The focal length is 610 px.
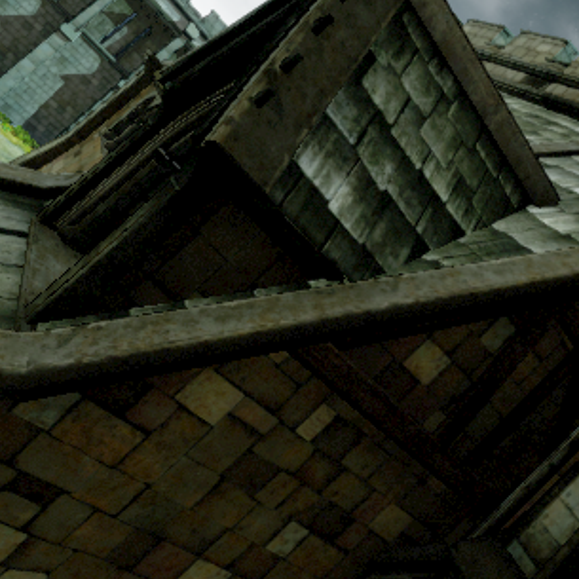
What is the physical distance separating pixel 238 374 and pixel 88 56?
29.2 metres

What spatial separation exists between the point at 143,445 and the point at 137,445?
0.05 metres

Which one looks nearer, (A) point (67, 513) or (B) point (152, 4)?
(A) point (67, 513)

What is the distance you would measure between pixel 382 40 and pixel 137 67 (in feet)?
91.3

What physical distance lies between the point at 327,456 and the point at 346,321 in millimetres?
1933

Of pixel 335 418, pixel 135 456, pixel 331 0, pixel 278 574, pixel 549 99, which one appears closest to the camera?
pixel 331 0

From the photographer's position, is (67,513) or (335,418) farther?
(335,418)

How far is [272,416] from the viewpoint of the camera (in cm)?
670

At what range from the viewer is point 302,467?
7.21 meters

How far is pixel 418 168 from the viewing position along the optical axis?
23.6ft

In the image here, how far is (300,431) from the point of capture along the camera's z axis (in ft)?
22.8

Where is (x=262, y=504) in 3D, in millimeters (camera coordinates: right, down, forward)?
(-218, 2238, 7273)

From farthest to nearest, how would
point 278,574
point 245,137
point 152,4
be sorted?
point 152,4, point 278,574, point 245,137

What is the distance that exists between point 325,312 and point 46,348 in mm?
2409

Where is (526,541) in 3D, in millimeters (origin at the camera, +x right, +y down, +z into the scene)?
(2706, 2760, 7140)

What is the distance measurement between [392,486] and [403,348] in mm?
2019

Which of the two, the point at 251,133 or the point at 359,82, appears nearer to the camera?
the point at 251,133

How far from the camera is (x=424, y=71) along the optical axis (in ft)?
23.2

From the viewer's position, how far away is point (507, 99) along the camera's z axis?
1548cm

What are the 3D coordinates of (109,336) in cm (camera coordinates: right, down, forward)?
(-151, 34, 571)

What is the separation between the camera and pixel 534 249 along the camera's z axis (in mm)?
7583

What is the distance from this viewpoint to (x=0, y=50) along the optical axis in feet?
96.5

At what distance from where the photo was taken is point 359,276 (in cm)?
681
